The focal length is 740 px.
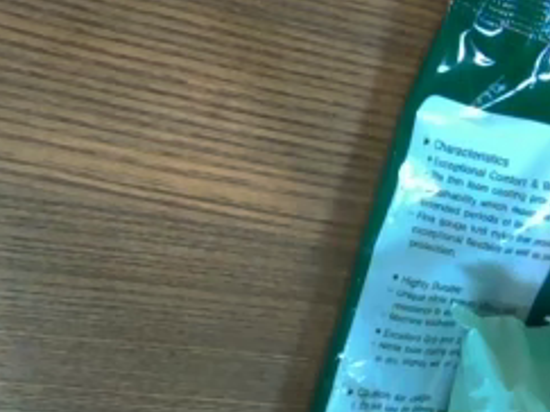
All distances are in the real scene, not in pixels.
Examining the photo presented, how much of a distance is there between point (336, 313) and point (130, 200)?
0.213ft

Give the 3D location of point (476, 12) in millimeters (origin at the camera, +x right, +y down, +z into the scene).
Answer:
(47, -46, 185)

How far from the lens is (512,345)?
0.193 m

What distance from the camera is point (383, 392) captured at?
195mm

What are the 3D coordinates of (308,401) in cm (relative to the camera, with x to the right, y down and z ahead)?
(0.9, 5.6, 20.8)

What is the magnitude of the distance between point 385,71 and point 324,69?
0.016 metres

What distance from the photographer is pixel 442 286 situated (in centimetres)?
19.4

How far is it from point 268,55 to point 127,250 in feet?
0.194

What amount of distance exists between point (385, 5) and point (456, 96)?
28 mm

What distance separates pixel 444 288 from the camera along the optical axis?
195 millimetres

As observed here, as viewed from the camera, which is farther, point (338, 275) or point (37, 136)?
point (338, 275)

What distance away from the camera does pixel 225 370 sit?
199mm

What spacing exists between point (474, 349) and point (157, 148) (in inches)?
3.77

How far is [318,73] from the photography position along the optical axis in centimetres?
18.5

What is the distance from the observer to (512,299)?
203 millimetres

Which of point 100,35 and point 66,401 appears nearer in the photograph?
point 100,35

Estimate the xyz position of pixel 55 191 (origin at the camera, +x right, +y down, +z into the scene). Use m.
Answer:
(-0.054, -0.004, 0.175)

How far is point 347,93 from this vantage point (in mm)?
188

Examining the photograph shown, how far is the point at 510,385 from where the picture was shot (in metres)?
0.181

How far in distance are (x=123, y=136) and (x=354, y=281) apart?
72mm
